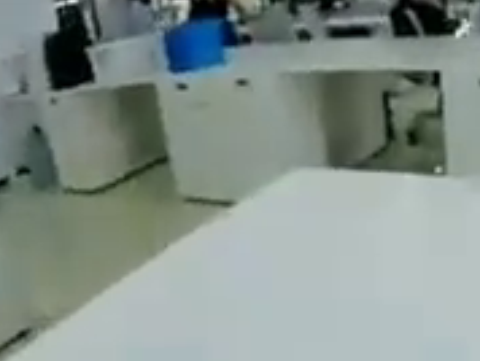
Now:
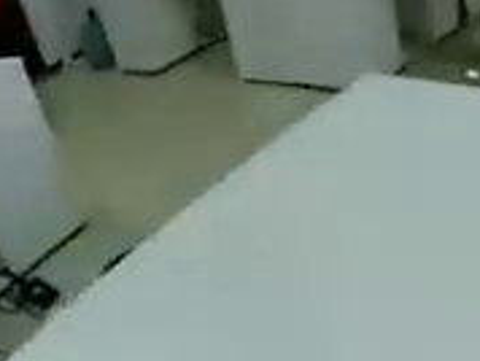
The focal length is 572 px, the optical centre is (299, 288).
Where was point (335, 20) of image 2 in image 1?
[268, 139]
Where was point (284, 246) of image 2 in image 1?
[218, 296]
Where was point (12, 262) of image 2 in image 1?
out of view
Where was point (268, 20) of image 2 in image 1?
[205, 140]
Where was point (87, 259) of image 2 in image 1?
out of view
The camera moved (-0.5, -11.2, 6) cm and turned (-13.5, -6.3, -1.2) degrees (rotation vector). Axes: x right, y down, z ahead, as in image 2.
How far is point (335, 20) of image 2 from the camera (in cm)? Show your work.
In image 1: (268, 139)
Lens distortion: too large to triangulate
Depth ≈ 243.6 cm
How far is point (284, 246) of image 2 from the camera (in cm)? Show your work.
In image 1: (218, 296)
Lens distortion: small
Without the rotation = (218, 296) rotated by (13.5, 6.3, 1.2) degrees = (282, 158)
Shift in y = 158 - 246 = -88 px
Pixels from centre = 158 - 288 = -130 px
Depth = (focal length × move down - pixels from centre × move ahead) / shift = (572 × (-11.2) - (-130) × 6) / (-88) = (-6406.4 - (-780)) / (-88) = -5626.4 / (-88) = 63.9 cm
